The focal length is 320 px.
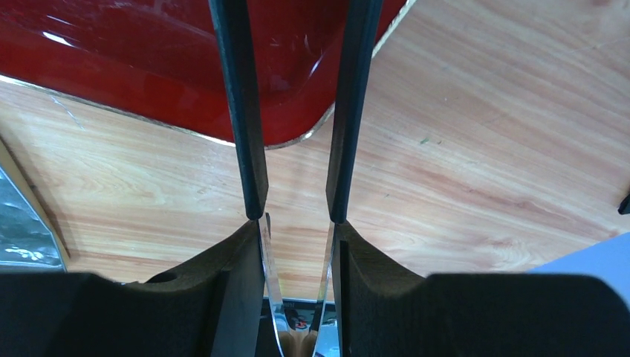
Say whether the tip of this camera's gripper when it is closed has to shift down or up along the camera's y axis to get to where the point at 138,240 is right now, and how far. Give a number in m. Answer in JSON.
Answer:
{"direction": "down", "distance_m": 0.030}

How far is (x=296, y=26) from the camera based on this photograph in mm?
119

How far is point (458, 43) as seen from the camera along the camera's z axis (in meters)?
0.130

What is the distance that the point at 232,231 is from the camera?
24.5cm

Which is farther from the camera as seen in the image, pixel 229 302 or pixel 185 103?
pixel 185 103

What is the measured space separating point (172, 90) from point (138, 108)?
16 millimetres

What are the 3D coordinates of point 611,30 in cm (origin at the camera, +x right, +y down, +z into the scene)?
(12.3, -6.0, 13.0)

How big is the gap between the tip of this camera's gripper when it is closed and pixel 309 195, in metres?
0.065

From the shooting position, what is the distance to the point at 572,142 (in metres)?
0.186

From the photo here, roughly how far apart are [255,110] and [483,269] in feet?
1.147

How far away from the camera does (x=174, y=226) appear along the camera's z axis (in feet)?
0.767

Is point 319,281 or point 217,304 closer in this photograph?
point 217,304

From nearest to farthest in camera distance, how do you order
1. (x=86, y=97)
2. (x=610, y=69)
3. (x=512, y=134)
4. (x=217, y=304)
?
(x=217, y=304)
(x=86, y=97)
(x=610, y=69)
(x=512, y=134)

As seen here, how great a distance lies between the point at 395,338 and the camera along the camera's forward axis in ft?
0.157

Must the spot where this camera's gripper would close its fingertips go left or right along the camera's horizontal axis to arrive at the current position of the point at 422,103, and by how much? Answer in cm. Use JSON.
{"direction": "right", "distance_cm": 6.0}

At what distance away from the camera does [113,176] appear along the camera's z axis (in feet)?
0.603

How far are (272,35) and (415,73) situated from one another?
6.5 centimetres

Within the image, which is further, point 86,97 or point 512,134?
point 512,134

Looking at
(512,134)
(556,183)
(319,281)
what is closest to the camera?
(512,134)

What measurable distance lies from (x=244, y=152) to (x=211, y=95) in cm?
5.4

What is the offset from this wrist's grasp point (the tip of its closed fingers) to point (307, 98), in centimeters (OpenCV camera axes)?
(0.4, -5.3, -1.4)

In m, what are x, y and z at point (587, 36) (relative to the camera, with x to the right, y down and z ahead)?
(0.114, -0.058, 0.132)

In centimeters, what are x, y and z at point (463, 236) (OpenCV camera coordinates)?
(13.3, 5.2, 27.9)

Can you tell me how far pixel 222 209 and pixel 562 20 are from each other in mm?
205

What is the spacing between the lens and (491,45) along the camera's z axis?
5.20 inches

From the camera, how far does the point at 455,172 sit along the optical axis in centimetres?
20.3

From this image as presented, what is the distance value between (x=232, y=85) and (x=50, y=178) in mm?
164
